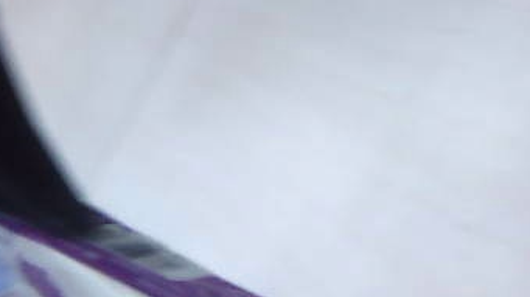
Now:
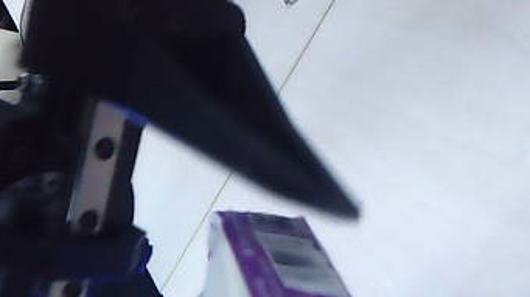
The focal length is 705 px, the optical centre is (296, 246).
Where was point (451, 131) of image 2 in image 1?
[347, 69]
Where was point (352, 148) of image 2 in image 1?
[247, 91]
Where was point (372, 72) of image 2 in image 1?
[266, 12]
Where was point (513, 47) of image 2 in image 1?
out of view
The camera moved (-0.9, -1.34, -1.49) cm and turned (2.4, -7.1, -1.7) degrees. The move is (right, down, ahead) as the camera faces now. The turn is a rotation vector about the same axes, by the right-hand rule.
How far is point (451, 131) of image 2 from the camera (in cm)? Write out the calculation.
In image 1: (347, 69)
Lens distortion: small
Without the rotation = (347, 69) rotated by (-2.4, 7.1, 1.7) degrees = (440, 100)
Disparity in y = 100 − 131 = -31 px
Pixels from centre = 100 − 246 = -146 px
Depth = (focal length × move down − pixels from centre × move ahead) / disparity = (705 × (-1.34) − (-146) × (-1.49)) / (-31) = (-944.7 − 217.54) / (-31) = -1162.24 / (-31) = 37.5 cm
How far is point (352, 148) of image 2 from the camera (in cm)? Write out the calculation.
In image 1: (247, 91)
Lens distortion: small
Without the rotation = (247, 91) rotated by (-2.4, 7.1, 1.7) degrees = (339, 122)
Disparity in y = 122 − 148 = -26 px
Pixels from centre = 122 − 246 = -124 px
Depth = (focal length × move down − pixels from centre × move ahead) / disparity = (705 × (-1.34) − (-124) × (-1.49)) / (-26) = (-944.7 − 184.76) / (-26) = -1129.46 / (-26) = 43.4 cm
